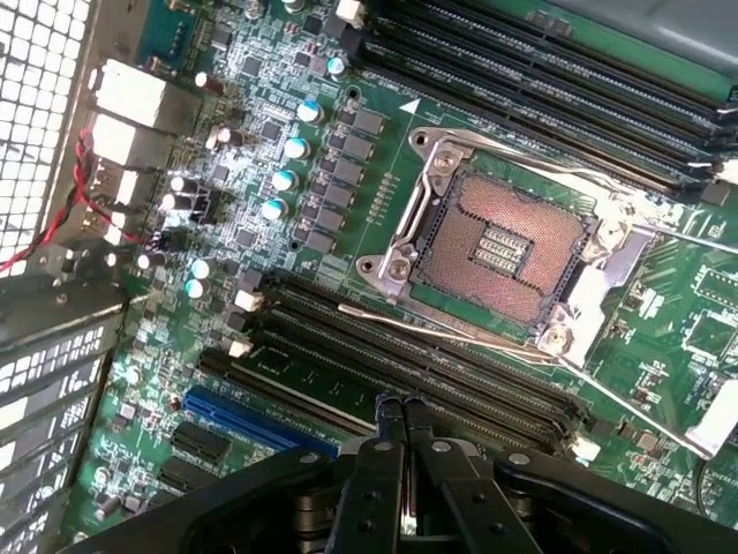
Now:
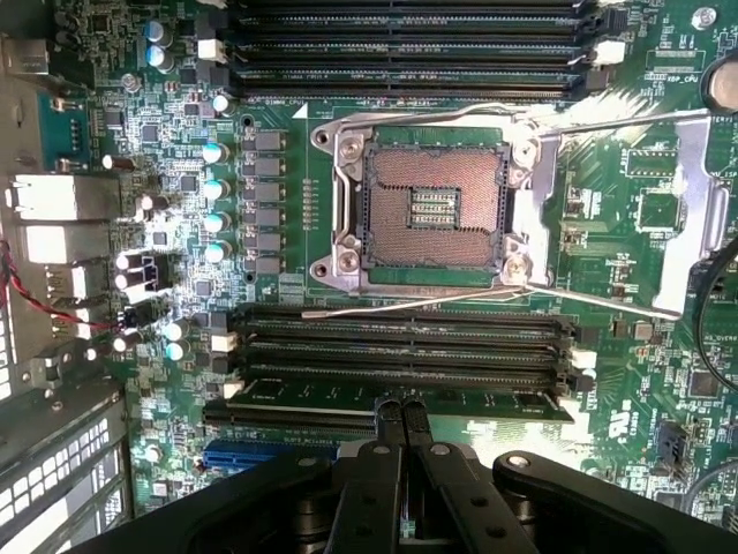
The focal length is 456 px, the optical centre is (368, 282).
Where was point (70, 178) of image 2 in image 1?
[162, 83]
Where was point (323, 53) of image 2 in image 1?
[455, 57]
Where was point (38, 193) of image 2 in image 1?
[124, 86]
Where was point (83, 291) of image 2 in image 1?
[128, 197]
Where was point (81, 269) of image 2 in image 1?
[134, 174]
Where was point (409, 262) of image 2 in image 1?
[456, 292]
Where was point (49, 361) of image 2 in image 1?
[70, 253]
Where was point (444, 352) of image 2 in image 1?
[452, 389]
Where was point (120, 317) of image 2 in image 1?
[156, 237]
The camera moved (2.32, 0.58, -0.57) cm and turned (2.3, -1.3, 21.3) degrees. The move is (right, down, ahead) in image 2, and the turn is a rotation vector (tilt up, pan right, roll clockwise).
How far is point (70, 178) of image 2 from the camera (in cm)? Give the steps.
Match in image 1: (162, 83)
Lens distortion: small
Without the rotation = (162, 83) rotated by (-2.3, 1.3, -21.3) degrees = (123, 190)
Parallax in x = 123 - 70 = 53 px
Pixels from centre = 123 - 368 = -245 px
Depth = (focal length * move right - pixels from centre * move ahead) / parallax = (456 * 2.32 - (-245) * (-0.57)) / 53 = (1057.92 - 139.65) / 53 = 918.27 / 53 = 17.3 cm
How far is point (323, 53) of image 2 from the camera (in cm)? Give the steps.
Match in image 1: (455, 57)
Lens distortion: small
Without the rotation = (455, 57) rotated by (-2.3, 1.3, -21.3) degrees = (381, 61)
Parallax in x = 381 - 323 = 58 px
Pixels from centre = 381 - 368 = 13 px
Depth = (focal length * move right - pixels from centre * move ahead) / parallax = (456 * 2.32 - 13 * (-0.57)) / 58 = (1057.92 - (-7.41)) / 58 = 1065.33 / 58 = 18.4 cm
